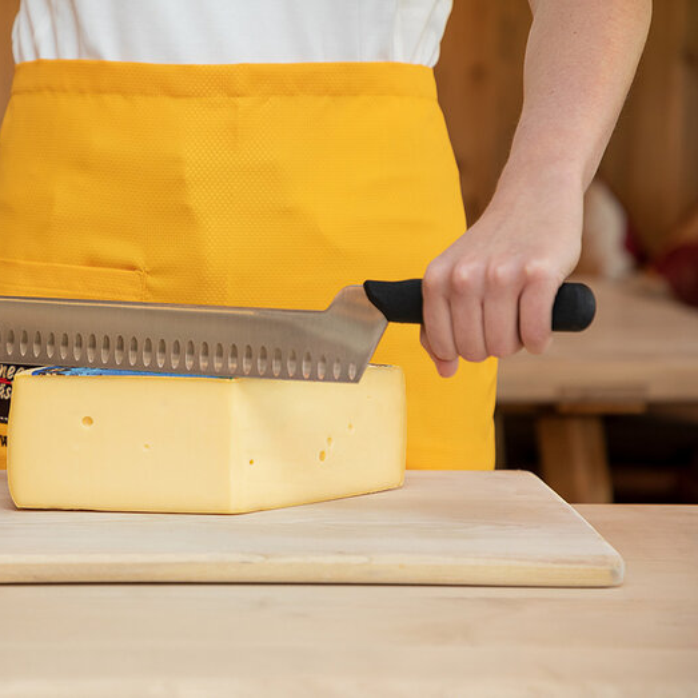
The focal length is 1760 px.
The black knife handle at column 410, row 303 or the yellow apron: which one is farther away from the camera?

The yellow apron

Is it more than 3 meters from the camera to point column 154, row 445?

No

Let me know the depth of the block of cheese. (in meters)

About 1.23 meters

what is distance between the yellow apron at column 219, row 212 and the block of cheese at column 200, row 441
(in meters)

About 0.21 meters

